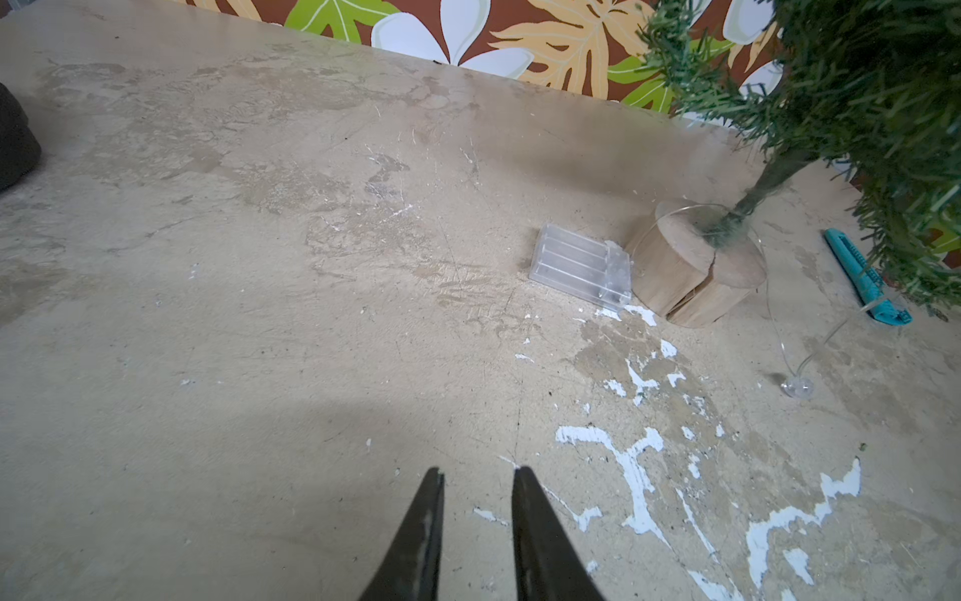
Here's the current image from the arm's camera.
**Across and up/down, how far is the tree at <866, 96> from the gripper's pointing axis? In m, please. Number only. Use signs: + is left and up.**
[-0.180, 0.095]

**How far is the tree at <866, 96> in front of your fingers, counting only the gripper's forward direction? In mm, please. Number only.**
116

